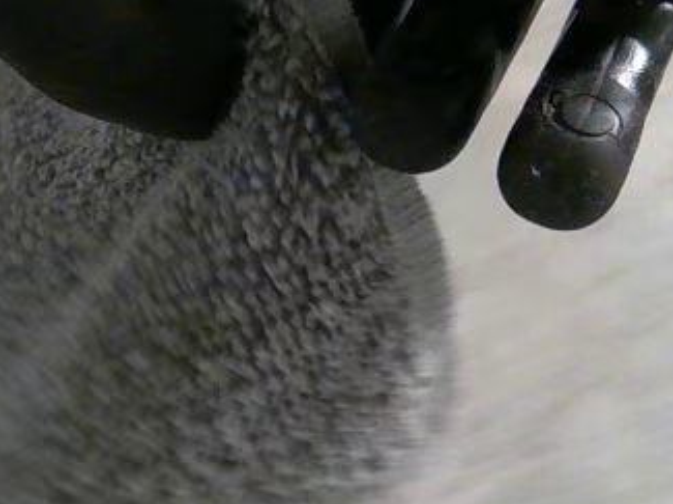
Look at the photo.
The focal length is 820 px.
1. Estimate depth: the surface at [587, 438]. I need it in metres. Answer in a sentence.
The distance between the lens and the surface at [587, 438] is 0.636 m.
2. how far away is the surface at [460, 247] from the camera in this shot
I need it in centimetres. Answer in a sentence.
The surface at [460, 247] sits 68.3 cm from the camera.
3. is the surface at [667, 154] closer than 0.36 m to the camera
No.
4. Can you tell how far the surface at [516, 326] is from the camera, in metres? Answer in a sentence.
The estimated depth of the surface at [516, 326] from the camera is 0.663 m.
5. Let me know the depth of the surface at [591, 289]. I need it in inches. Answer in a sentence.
In this image, the depth of the surface at [591, 289] is roughly 27.0 in.
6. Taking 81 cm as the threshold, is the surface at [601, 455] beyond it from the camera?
No.
